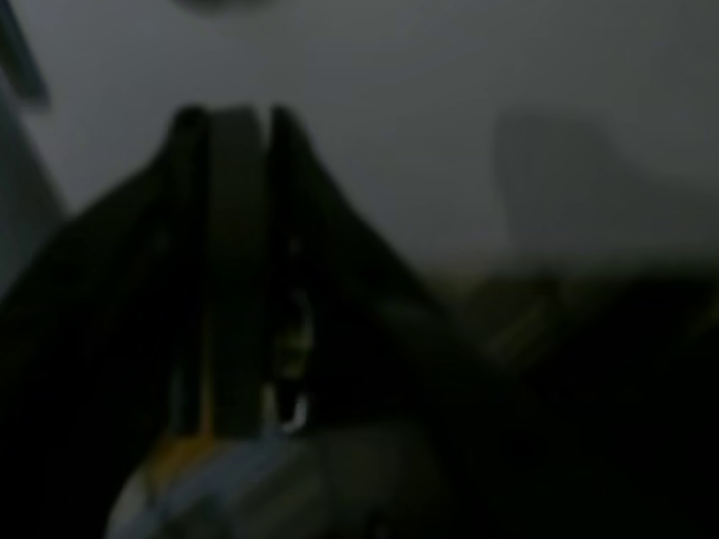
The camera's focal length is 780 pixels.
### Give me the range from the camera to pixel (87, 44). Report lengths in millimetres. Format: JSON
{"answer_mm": 465}

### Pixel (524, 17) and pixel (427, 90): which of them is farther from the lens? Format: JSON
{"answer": "pixel (427, 90)"}

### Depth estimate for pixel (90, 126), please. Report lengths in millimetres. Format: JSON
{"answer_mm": 539}

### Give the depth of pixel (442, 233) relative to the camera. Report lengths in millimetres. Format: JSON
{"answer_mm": 307}

